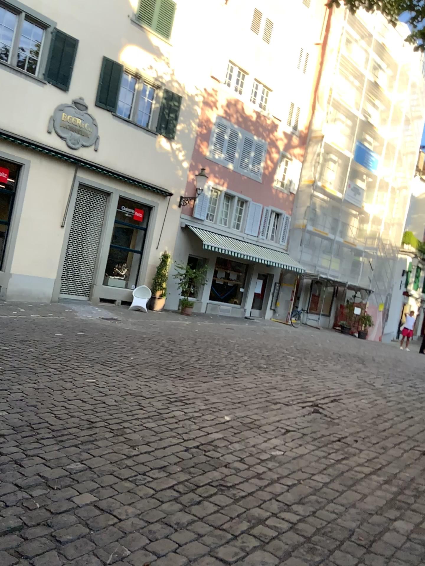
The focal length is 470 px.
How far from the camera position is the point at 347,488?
3.20 metres

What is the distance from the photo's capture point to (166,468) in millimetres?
3258

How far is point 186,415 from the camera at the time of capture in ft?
15.1

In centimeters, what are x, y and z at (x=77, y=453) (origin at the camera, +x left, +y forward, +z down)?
(95, 333, 125)

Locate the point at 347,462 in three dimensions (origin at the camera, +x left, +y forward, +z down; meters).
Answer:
(-1.07, 3.71, 1.46)

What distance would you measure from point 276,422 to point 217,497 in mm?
1925

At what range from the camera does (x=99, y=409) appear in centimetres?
449

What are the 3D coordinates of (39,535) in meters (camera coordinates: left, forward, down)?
(0.84, 2.29, 1.26)

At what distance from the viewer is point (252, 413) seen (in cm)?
494

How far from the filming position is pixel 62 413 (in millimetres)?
4219

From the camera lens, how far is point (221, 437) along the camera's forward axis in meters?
4.07

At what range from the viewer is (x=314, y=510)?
2.82 m

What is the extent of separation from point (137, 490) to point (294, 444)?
65.9 inches

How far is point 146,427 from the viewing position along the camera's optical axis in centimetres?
412
